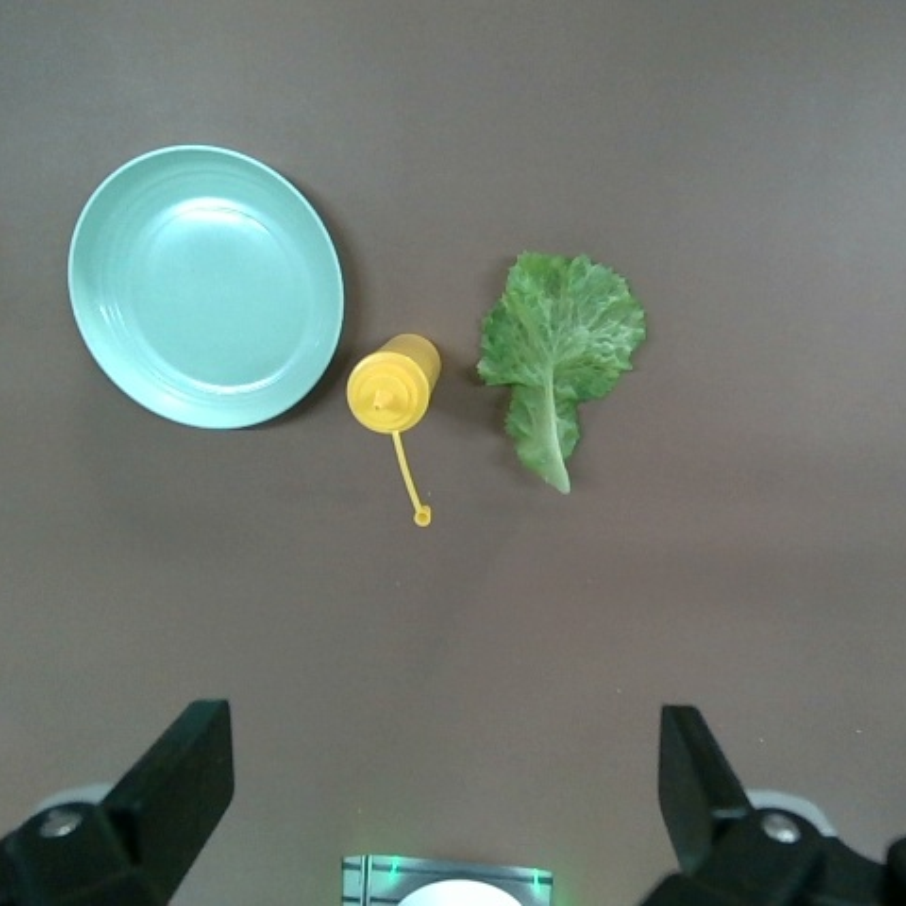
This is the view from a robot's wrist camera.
If the camera photo were rotated 360 degrees, which side of the yellow squeeze bottle near (395, 384) would the green lettuce leaf near (557, 352) appear on: left or right?
Answer: right
From the camera's view, to catch the yellow squeeze bottle near (395, 384) before it topples sideways into the green lettuce leaf near (557, 352), put the support on its left or right side?
Answer: right
